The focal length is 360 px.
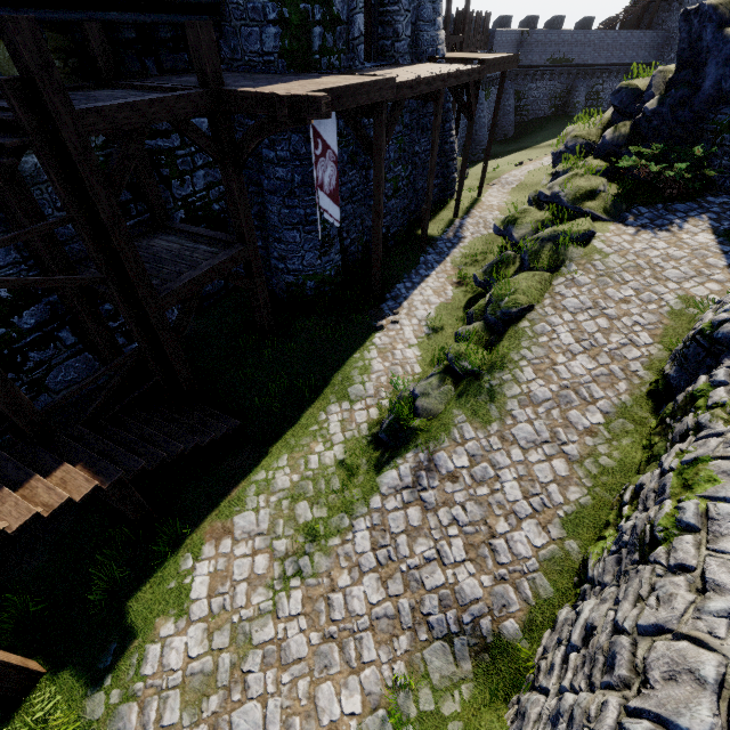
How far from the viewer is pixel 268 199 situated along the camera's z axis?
1094 cm

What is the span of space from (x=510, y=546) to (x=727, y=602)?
10.4 ft

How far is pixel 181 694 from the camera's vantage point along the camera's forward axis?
5125 mm

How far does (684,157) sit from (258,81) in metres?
12.9

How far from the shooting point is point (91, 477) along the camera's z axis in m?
5.77

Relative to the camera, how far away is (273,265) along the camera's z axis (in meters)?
12.1

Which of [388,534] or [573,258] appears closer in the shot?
[388,534]

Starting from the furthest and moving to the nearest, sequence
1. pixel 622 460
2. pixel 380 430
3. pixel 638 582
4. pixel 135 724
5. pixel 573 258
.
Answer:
pixel 573 258 → pixel 380 430 → pixel 622 460 → pixel 135 724 → pixel 638 582

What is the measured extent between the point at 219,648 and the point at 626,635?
5387 mm

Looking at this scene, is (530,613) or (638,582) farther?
(530,613)

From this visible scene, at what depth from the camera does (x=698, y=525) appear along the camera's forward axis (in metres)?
3.77

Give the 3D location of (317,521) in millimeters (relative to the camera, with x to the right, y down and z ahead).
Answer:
(-888, 2942, 6848)

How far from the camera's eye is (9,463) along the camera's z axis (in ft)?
18.2

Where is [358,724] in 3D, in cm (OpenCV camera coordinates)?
(-8, 481, 488)

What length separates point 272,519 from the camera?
22.6 ft

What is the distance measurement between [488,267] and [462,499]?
26.2ft

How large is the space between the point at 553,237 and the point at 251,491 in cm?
1082

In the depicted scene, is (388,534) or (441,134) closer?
(388,534)

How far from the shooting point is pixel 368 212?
551 inches

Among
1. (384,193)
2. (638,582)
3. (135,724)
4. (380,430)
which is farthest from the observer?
(384,193)

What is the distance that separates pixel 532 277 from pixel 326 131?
6403 millimetres

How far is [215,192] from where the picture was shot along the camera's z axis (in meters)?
12.0

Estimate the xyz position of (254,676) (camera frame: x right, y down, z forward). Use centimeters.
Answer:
(-160, 452, 529)
